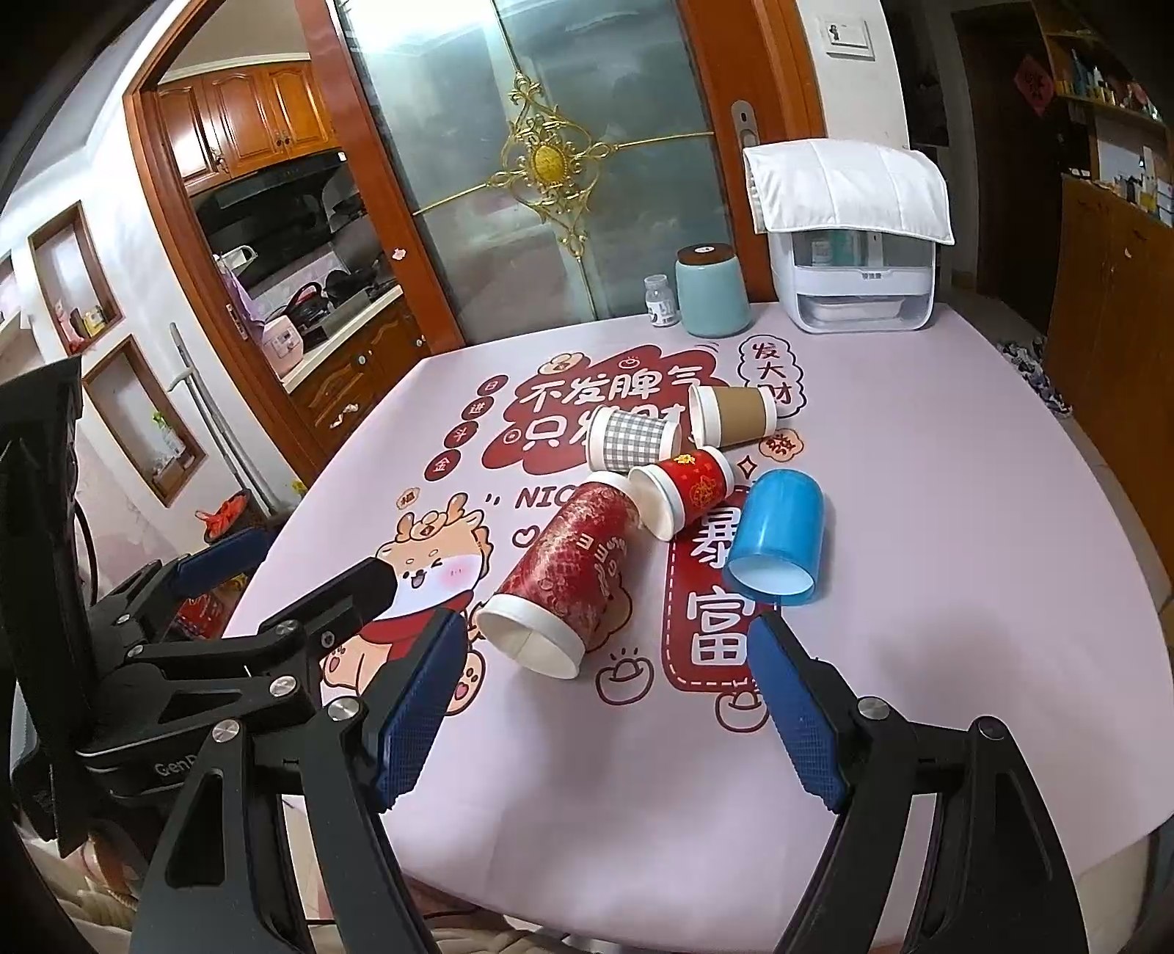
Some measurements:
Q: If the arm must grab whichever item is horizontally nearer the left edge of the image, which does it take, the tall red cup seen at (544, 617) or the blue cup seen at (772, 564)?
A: The tall red cup
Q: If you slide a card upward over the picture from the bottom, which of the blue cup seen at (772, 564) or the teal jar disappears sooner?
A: The blue cup
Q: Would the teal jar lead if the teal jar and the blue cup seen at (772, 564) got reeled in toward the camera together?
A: No
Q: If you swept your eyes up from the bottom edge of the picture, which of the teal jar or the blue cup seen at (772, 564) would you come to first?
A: The blue cup
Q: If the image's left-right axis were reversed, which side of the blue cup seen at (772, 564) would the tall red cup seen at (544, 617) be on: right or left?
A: Right
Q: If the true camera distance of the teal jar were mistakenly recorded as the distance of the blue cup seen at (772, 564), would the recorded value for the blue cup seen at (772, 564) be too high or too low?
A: Too high
